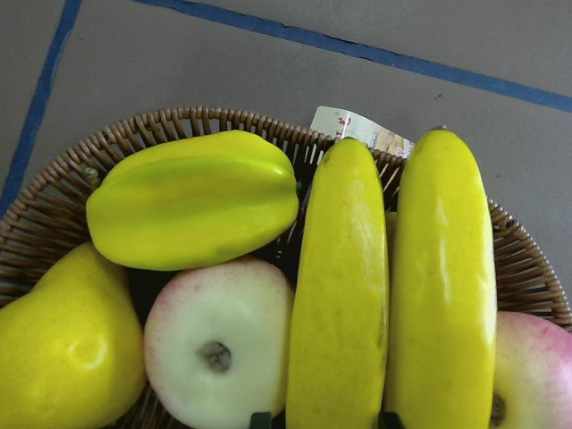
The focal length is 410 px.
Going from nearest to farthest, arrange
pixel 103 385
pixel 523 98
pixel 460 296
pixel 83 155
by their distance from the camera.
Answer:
pixel 460 296, pixel 103 385, pixel 83 155, pixel 523 98

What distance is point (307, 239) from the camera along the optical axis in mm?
165

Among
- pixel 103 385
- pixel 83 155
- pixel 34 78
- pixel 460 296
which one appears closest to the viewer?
pixel 460 296

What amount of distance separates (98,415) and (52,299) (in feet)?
0.172

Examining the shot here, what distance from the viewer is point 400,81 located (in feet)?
0.883

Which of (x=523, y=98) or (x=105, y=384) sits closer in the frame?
(x=105, y=384)

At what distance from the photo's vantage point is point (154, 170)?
0.177 m

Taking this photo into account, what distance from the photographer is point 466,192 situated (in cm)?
16.4

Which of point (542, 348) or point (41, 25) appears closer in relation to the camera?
point (542, 348)

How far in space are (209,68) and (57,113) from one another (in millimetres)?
97

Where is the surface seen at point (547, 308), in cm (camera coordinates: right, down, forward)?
(14.0, 5.1, 22.1)

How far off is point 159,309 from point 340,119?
0.508 ft

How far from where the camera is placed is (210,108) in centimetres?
21.3

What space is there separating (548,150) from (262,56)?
197 millimetres

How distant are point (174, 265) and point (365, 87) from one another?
0.552ft

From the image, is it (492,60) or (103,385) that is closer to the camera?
(103,385)

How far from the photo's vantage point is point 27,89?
25.2 cm

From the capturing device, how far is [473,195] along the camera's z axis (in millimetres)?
164

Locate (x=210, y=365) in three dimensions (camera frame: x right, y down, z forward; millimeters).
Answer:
(-31, 62, 168)

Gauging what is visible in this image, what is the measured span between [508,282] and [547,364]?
0.222 feet

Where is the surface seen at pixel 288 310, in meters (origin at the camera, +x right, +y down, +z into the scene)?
(0.000, 0.041, 0.172)

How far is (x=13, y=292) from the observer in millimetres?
207

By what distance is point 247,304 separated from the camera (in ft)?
0.556
